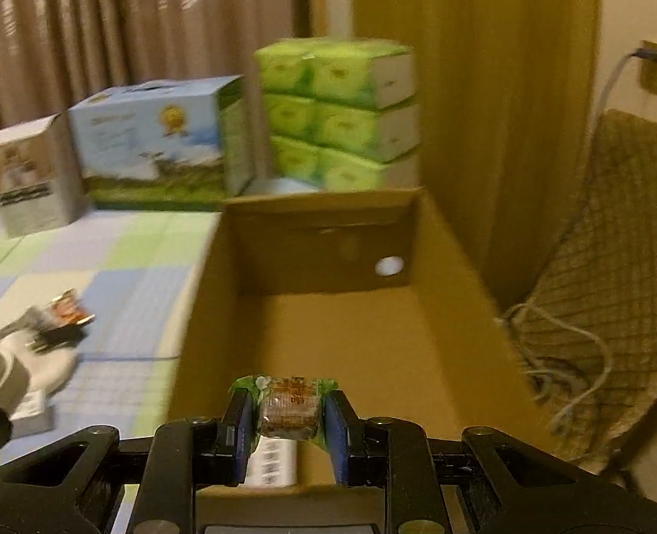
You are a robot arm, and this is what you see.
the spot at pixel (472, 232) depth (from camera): 95.2 centimeters
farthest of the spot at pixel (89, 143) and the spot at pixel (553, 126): The spot at pixel (553, 126)
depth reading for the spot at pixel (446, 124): 81.4 centimeters
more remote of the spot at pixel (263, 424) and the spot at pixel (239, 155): The spot at pixel (239, 155)
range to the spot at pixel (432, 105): 78.9 centimeters
